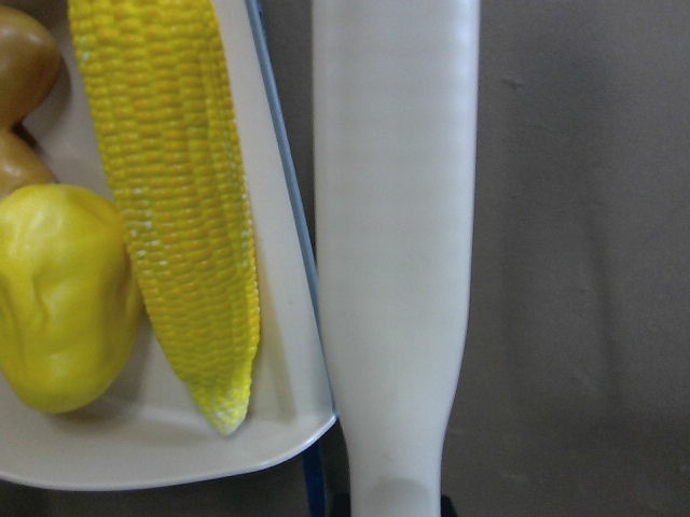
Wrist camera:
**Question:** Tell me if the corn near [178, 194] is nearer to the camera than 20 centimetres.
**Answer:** Yes

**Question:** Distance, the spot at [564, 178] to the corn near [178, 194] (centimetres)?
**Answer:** About 15.7 centimetres

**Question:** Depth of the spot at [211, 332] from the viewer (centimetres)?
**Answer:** About 19.4 centimetres

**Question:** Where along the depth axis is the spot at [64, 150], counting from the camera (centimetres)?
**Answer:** About 24.1 centimetres

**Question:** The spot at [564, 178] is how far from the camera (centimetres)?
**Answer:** About 21.3 centimetres

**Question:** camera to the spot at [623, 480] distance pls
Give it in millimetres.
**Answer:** About 226 millimetres

